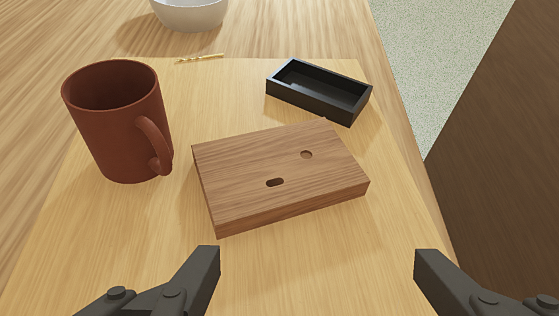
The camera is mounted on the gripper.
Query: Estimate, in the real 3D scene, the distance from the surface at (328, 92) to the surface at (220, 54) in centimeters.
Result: 16.2
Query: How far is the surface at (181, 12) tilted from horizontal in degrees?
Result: 84
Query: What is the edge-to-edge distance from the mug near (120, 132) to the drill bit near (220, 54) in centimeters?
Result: 13.6
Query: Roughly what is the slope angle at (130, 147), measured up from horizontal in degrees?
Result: 89
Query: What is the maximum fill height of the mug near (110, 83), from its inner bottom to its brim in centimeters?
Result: 7.8
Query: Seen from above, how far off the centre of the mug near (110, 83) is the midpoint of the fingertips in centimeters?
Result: 22.4
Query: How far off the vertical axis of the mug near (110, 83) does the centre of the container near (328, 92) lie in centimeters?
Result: 21.9
